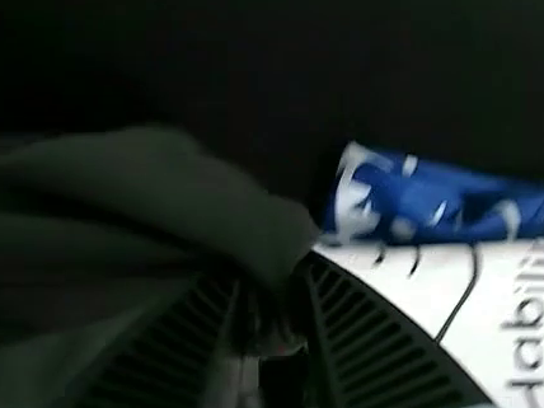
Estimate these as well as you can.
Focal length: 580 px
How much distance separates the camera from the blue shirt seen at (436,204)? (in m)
It's roughly 0.264 meters from the lens.

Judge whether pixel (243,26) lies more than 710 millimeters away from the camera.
Nope

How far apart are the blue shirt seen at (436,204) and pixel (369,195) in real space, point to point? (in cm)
Around 3.1 centimeters, point to point.

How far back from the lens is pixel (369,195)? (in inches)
The camera is 10.5 inches from pixel (369,195).

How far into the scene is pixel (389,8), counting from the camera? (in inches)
Around 12.4 inches.

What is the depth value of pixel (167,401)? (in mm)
Depth: 90 millimeters.

